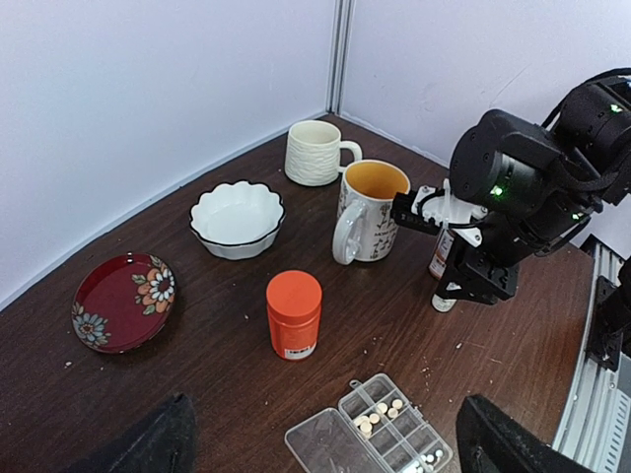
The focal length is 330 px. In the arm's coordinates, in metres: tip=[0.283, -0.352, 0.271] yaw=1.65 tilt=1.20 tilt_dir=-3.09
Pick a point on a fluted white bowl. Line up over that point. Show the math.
Fluted white bowl: at (238, 219)
Where the gripper would land: below the image
Gap right in the image ≈ -0.122 m
Gap up in the image ≈ 0.350 m
Image right, in the arm's axes = (cos(yaw), sin(yaw)) = (cos(1.65), sin(1.65)) = (-0.079, 0.997)
Image up, in the arm's axes = (-sin(yaw), cos(yaw)) = (-0.997, -0.079)
Move = gap right × image right + gap up × image up = -0.122 × (-0.079, 0.997) + 0.350 × (-0.997, -0.079) = (-0.339, -0.149) m
Target = tip + move = (0.283, -0.352) + (-0.339, -0.149) = (-0.056, -0.501) m
Length of the move = √((-0.339)² + (-0.149)²) = 0.370 m
Lined up before the move (within 0.02 m)? 0.370 ≥ 0.02, so no
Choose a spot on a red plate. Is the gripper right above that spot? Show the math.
Red plate: at (123, 301)
Where the gripper would land: below the image
Gap right in the image ≈ -0.256 m
Gap up in the image ≈ 0.189 m
Image right, in the arm's axes = (cos(yaw), sin(yaw)) = (cos(1.65), sin(1.65)) = (-0.079, 0.997)
Image up, in the arm's axes = (-sin(yaw), cos(yaw)) = (-0.997, -0.079)
Move = gap right × image right + gap up × image up = -0.256 × (-0.079, 0.997) + 0.189 × (-0.997, -0.079) = (-0.168, -0.270) m
Target = tip + move = (0.283, -0.352) + (-0.168, -0.270) = (0.115, -0.622) m
Length of the move = √((-0.168)² + (-0.270)²) = 0.318 m
Lined up (within 0.02 m)? 0.318 ≥ 0.02, so no
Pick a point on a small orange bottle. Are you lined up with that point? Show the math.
Small orange bottle: at (294, 293)
Where the gripper would land: below the image
Gap right in the image ≈ -0.021 m
Gap up in the image ≈ 0.154 m
Image right, in the arm's axes = (cos(yaw), sin(yaw)) = (cos(1.65), sin(1.65)) = (-0.079, 0.997)
Image up, in the arm's axes = (-sin(yaw), cos(yaw)) = (-0.997, -0.079)
Move = gap right × image right + gap up × image up = -0.021 × (-0.079, 0.997) + 0.154 × (-0.997, -0.079) = (-0.152, -0.033) m
Target = tip + move = (0.283, -0.352) + (-0.152, -0.033) = (0.131, -0.385) m
Length of the move = √((-0.152)² + (-0.033)²) = 0.156 m
Lined up (within 0.02 m)? 0.156 ≥ 0.02, so no
